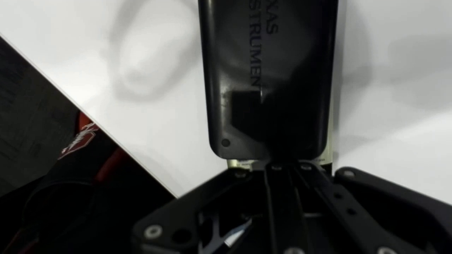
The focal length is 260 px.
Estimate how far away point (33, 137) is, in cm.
115.0
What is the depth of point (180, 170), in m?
0.23
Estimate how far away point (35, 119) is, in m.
1.11
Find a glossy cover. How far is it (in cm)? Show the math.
Pixel: (267, 36)
Edges: (204, 79), (331, 79)
Apparent size = 331 - 204 = 127 px
True size ≈ 6.7 cm
Distance = focal length × true size / apparent size = 260 × 6.7 / 127 = 13.7 cm
